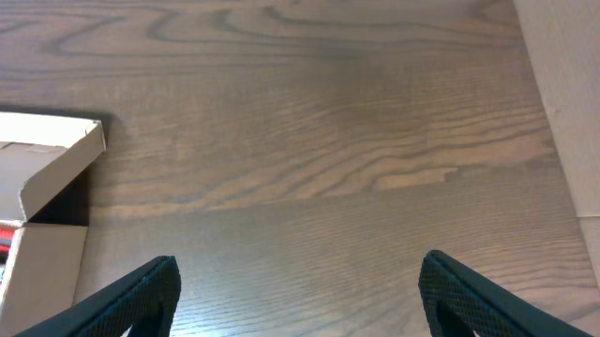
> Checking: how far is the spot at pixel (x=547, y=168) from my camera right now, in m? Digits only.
0.424
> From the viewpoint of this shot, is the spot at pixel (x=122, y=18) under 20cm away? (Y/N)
N.
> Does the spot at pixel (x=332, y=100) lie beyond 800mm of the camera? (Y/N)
N.
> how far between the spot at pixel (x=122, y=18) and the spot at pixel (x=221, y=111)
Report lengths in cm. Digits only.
20.1
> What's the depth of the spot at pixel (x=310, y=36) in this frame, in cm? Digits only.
44.0
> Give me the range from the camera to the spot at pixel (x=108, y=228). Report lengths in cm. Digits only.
37.2
